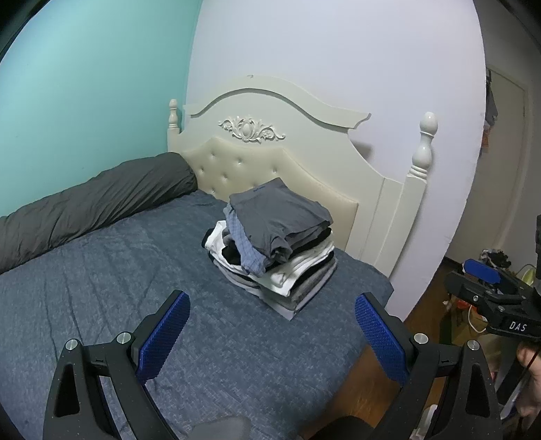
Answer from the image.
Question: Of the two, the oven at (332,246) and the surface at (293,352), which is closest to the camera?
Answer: not in frame

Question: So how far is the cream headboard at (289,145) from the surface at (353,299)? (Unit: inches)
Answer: 23.3

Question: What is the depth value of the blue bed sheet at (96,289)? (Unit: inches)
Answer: 20.4

